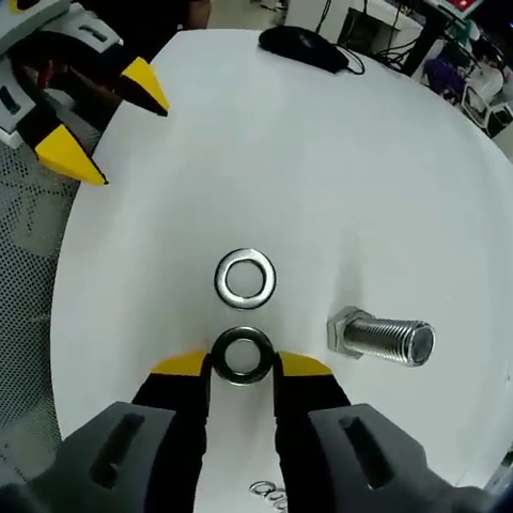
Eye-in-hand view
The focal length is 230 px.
The nearer to the camera, of the washer at x=258, y=259 and the thin bolt at x=405, y=342, is the thin bolt.
Width-wise, the washer at x=258, y=259 comes in at 3.5 cm.
